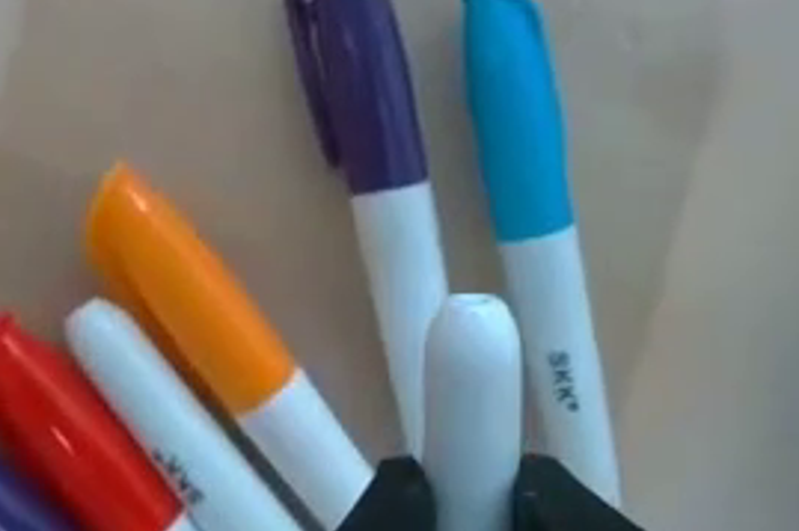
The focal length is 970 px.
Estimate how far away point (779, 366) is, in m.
0.175
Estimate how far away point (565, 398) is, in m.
0.150
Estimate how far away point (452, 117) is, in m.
0.154
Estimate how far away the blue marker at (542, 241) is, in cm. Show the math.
True size ≈ 1.2 cm
Edge pixels: (499, 250), (578, 235)
Apparent size = √((578 − 499)² + (250 − 235)²) = 80 px
Depth = focal length × true size ÷ apparent size = 970 × 1.2 ÷ 80 = 14.6 cm
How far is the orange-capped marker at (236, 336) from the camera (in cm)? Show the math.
True size ≈ 1.2 cm
Edge pixels: (195, 373), (260, 316)
Apparent size = √((260 − 195)² + (373 − 316)²) = 86 px
Depth = focal length × true size ÷ apparent size = 970 × 1.2 ÷ 86 = 13.5 cm
